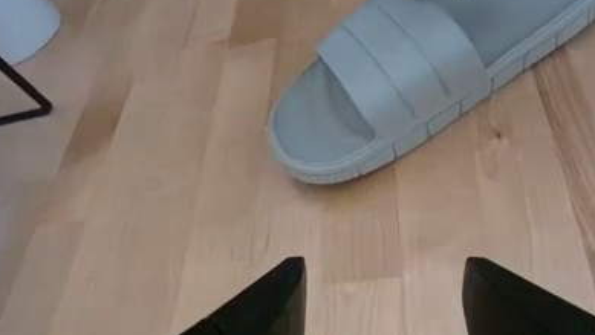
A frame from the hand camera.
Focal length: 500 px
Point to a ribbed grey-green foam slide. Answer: column 435, row 46
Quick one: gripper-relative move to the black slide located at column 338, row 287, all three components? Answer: I don't see a black slide.
